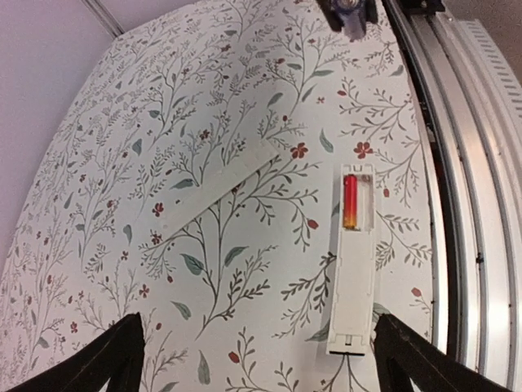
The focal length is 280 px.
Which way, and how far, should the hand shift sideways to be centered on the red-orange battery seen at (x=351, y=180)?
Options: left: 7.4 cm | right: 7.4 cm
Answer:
right: 7.4 cm
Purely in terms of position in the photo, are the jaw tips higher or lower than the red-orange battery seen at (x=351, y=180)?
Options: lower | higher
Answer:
lower
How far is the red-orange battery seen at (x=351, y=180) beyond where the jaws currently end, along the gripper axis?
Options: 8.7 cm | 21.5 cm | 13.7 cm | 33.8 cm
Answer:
13.7 cm
